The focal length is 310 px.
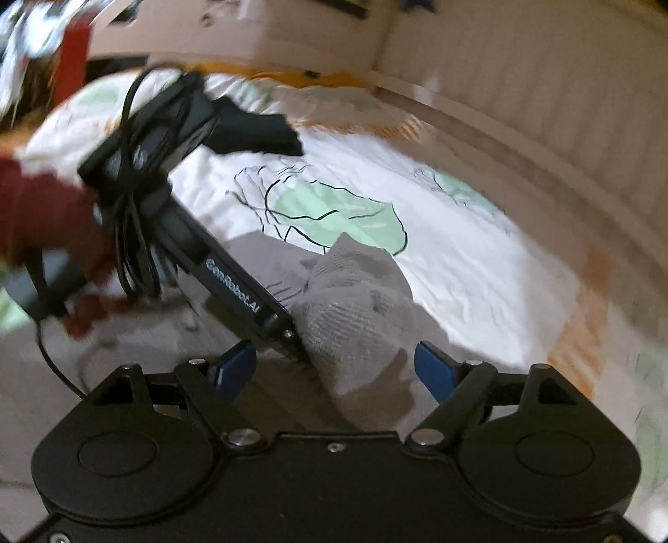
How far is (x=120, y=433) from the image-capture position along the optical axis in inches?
1.82

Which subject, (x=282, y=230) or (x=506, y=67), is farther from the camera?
(x=506, y=67)

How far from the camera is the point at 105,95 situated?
1.608 feet

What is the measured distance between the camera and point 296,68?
1.060 meters

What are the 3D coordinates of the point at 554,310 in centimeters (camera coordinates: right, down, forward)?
(35.9, 6.0, 42.5)

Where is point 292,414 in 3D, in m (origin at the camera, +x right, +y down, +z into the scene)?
(-0.031, 0.093, 0.191)

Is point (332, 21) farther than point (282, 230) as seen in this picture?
Yes

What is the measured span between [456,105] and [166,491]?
128.3 centimetres

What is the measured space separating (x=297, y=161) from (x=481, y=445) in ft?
2.015

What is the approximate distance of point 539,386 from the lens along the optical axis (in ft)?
0.229

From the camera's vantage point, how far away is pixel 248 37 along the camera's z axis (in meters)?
0.858

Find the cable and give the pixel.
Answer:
[134,234]

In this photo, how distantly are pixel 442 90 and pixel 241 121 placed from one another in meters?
0.896

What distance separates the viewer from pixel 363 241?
1.382ft

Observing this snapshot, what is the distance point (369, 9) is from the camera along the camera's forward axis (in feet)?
3.297

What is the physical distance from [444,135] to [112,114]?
109.7 centimetres

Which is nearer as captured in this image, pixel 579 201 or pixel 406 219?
pixel 406 219

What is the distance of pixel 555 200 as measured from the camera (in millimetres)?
843
